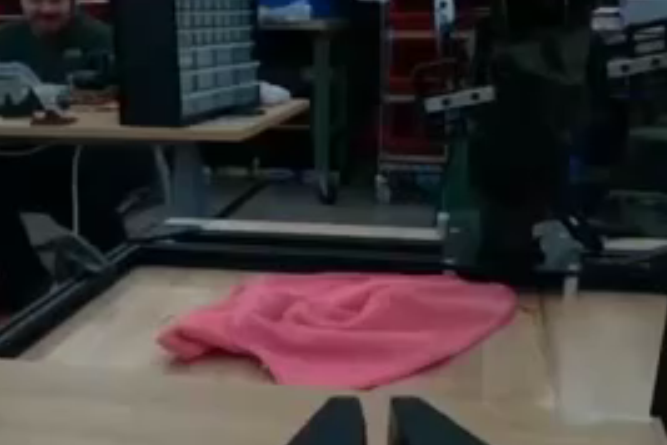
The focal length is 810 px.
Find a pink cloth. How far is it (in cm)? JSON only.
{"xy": [345, 331], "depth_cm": 60.4}
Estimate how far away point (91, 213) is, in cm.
304.3
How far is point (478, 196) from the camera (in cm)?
73.9
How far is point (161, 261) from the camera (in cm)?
83.2
